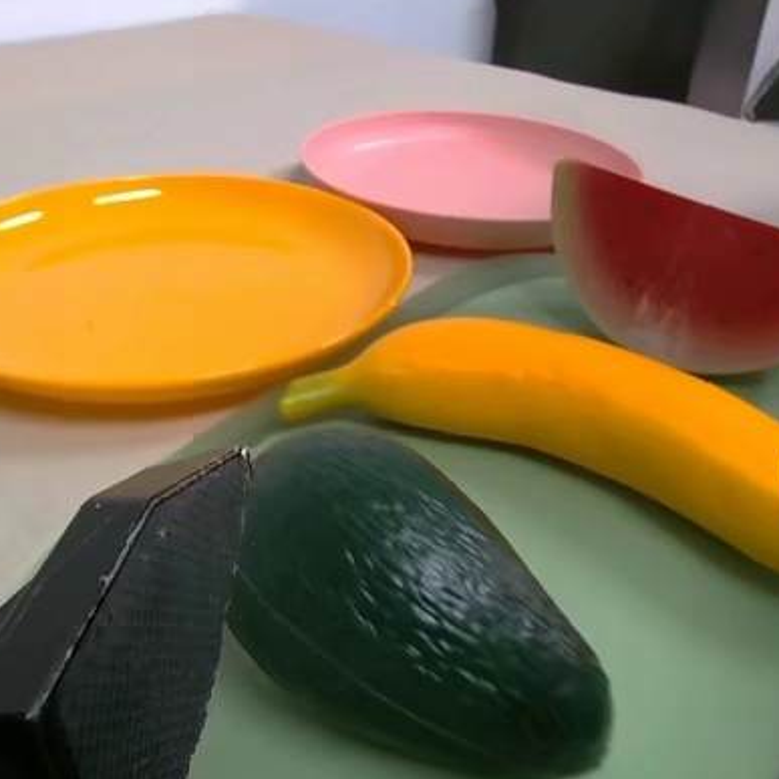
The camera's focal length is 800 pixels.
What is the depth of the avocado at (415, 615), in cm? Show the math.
Real size ≈ 5.2 cm
Edges: (313, 713), (500, 535)
Size in the image = √((500 − 313)² + (713 − 535)²) = 258 px
Depth = focal length × real size ÷ size in the image = 800 × 5.2 ÷ 258 = 16.1 cm
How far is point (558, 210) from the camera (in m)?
0.325
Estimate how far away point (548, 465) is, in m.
0.251
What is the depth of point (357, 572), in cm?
15.3
